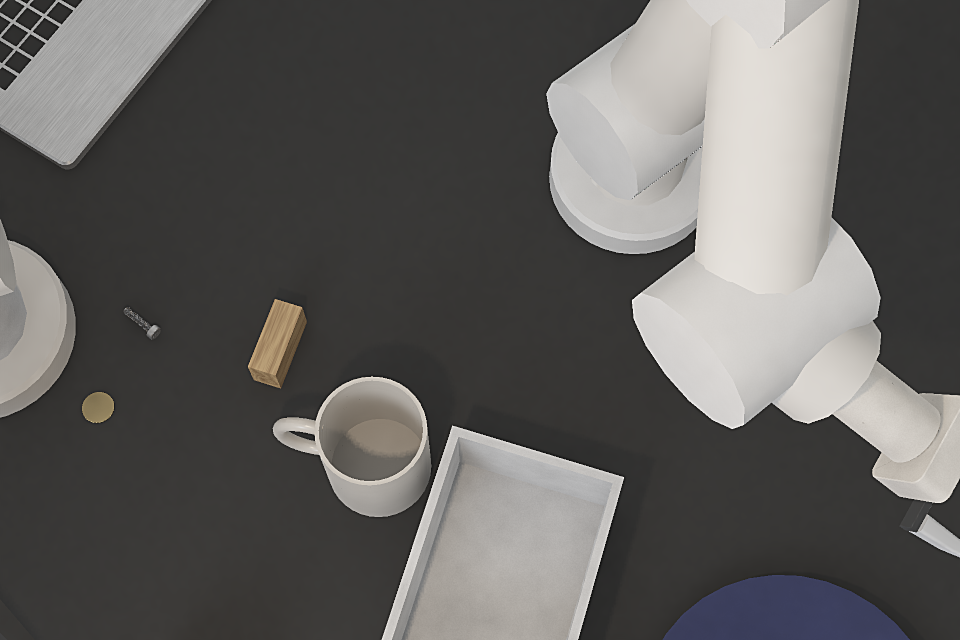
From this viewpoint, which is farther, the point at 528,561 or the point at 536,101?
the point at 536,101

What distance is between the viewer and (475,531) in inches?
43.33

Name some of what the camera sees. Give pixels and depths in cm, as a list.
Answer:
- block (277, 343): 112.1 cm
- bolt (143, 323): 115.3 cm

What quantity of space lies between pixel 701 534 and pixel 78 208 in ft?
1.860

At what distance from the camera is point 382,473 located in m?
1.115

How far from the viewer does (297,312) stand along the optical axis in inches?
44.48

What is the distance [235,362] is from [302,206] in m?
0.143

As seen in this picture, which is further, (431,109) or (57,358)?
(431,109)

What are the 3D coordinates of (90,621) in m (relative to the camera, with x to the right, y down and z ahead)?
(-0.289, 0.224, 1.080)

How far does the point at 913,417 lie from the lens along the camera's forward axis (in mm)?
921

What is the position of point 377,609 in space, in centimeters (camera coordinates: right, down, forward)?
(-7.6, 21.6, 108.3)

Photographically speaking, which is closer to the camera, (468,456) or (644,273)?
(468,456)

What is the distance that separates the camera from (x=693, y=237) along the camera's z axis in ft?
3.899

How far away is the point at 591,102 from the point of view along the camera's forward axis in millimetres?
1020

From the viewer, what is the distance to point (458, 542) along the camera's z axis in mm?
1098

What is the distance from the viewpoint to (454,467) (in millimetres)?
1092

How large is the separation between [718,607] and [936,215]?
381mm

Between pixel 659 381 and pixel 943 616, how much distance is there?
27.4cm
